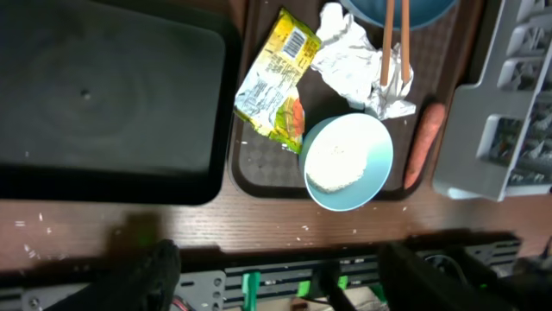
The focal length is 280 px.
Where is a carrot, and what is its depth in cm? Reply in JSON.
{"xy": [434, 113], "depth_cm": 37.9}
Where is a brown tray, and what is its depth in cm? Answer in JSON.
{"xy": [265, 174], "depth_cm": 34.6}
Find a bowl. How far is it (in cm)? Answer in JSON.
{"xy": [349, 198], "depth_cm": 35.9}
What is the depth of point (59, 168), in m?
0.270
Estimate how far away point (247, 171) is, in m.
0.337
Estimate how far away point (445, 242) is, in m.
0.502
